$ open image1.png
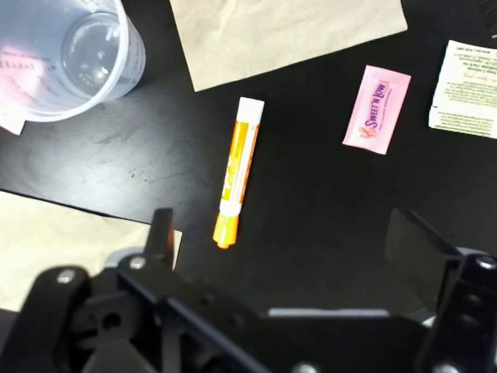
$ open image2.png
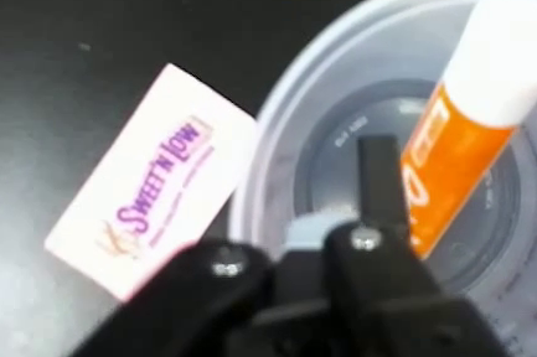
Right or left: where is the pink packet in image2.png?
left
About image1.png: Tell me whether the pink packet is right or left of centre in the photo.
right
